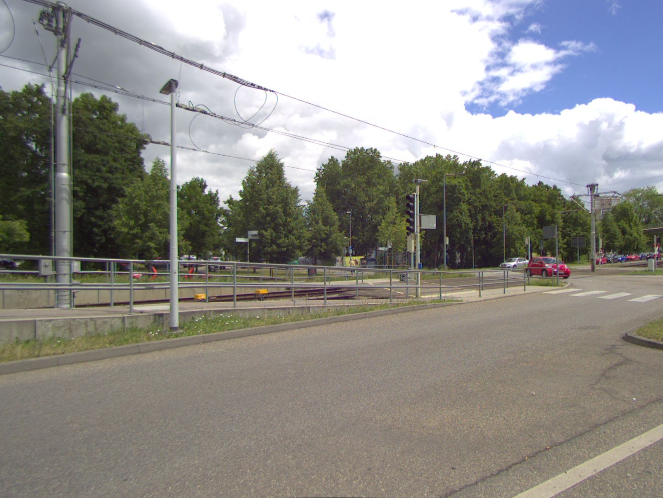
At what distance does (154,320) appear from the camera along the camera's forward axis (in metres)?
6.87

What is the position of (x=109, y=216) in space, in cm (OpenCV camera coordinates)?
(-1549, -218, 2867)

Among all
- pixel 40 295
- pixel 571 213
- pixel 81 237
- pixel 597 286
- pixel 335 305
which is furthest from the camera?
pixel 571 213

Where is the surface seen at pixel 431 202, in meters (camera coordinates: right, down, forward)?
(13.27, -5.92, 54.09)

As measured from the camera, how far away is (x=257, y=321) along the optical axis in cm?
771

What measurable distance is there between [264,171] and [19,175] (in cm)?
1583

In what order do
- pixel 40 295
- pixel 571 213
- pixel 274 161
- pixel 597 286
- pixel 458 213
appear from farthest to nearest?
pixel 571 213
pixel 458 213
pixel 274 161
pixel 597 286
pixel 40 295

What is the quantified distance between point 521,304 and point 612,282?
13.6 meters

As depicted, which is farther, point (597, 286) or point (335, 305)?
point (597, 286)

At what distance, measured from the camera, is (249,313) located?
834cm

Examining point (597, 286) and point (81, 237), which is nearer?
point (597, 286)

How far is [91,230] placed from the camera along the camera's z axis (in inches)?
1052

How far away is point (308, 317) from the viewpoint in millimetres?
8342

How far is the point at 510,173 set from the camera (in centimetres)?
6856

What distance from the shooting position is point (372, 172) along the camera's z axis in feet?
248

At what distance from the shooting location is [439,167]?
177 feet

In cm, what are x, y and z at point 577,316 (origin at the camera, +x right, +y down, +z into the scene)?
(595, 156, 975)

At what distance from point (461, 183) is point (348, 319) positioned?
47439 mm

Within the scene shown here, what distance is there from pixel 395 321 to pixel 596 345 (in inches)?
140

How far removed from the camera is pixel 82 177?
28898 mm

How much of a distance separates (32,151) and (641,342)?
33795 millimetres

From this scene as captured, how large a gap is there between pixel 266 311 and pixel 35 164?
2746 cm
